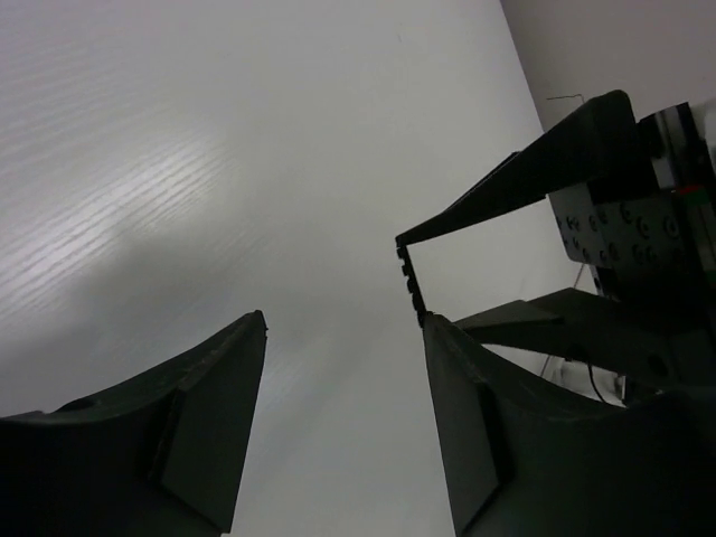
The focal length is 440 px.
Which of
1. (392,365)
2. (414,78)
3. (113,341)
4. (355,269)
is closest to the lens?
(113,341)

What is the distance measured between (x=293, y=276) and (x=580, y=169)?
9.01 inches

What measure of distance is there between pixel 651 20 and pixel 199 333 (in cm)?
70.6

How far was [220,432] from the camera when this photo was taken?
0.105 metres

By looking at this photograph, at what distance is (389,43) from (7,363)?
40.3cm

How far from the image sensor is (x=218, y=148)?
11.54 inches

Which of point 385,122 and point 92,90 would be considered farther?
point 385,122

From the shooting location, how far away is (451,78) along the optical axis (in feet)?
1.672

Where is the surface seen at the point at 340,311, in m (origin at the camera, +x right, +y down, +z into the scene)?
(-0.018, 0.035, 0.361)

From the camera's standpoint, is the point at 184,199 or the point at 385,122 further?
the point at 385,122

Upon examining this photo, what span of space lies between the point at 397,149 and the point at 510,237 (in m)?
0.242

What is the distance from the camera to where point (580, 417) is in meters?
0.046

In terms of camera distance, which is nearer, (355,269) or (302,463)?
(302,463)

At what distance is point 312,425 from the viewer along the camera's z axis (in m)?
0.332

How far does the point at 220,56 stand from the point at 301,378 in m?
0.236

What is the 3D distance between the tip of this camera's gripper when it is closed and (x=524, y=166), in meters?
0.088

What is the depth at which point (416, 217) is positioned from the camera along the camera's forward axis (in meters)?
0.444

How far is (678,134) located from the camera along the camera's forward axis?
128mm

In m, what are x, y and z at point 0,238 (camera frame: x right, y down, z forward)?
(-0.173, -0.015, 0.208)

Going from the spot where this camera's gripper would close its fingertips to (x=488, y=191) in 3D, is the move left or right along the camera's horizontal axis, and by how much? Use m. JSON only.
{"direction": "right", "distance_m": 0.058}

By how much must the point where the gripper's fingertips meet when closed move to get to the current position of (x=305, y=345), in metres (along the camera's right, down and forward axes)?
(-0.036, 0.039, 0.184)

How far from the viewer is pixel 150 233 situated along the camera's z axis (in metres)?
0.257

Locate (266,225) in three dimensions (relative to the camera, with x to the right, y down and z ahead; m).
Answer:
(-0.069, -0.031, 0.316)

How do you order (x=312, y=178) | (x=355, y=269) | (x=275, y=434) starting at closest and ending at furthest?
1. (x=275, y=434)
2. (x=312, y=178)
3. (x=355, y=269)

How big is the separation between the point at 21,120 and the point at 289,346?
0.205 metres

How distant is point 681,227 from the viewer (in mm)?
125

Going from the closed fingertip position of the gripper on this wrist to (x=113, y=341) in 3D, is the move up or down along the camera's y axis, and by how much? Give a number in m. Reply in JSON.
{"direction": "down", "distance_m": 0.021}
